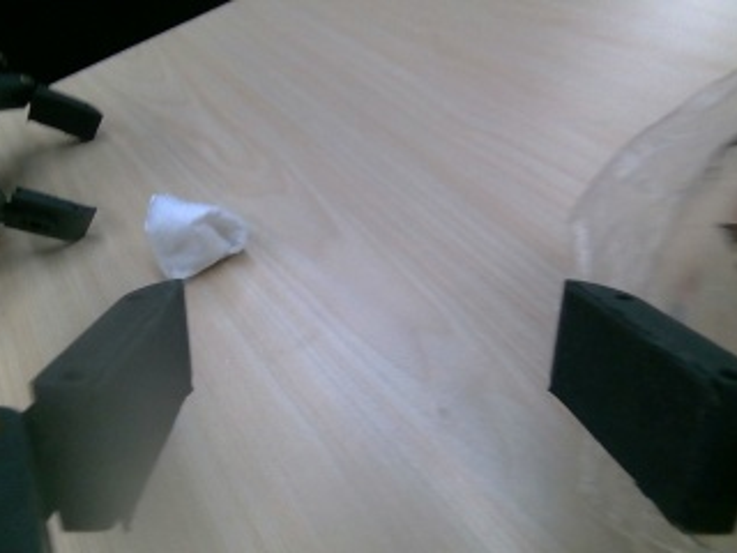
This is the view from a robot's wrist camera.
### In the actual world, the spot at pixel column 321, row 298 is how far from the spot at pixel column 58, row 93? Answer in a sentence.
It comes to 23.1 centimeters.

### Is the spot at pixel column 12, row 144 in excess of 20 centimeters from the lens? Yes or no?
yes

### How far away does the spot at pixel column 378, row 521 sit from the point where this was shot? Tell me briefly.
Estimated at 17.2 centimeters.

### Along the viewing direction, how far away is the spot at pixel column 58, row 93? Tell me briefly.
Roughly 30.5 centimeters.

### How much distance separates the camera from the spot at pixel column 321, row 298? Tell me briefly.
23.1 centimeters.

